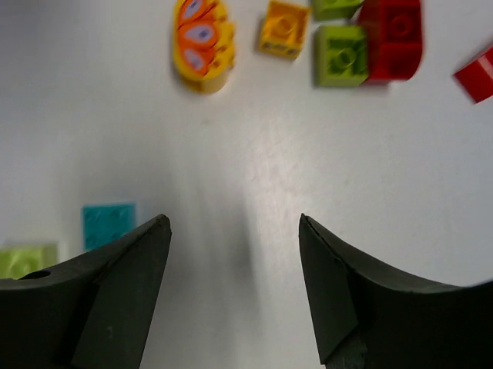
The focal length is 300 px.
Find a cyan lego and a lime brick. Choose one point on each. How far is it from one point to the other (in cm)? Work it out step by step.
Cyan lego: at (106, 222), depth ≈ 20.8 cm
Lime brick: at (341, 54), depth ≈ 22.7 cm
Offset in the image plane ≈ 21.0 cm
Depth offset = 22.7 - 20.8 = 1.9 cm
Distance = sqrt(offset in the image plane^2 + depth offset^2) = sqrt(21.0^2 + 1.9^2) = 21.1 cm
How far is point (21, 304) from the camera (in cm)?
5.2
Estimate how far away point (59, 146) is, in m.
0.225
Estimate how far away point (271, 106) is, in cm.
23.9
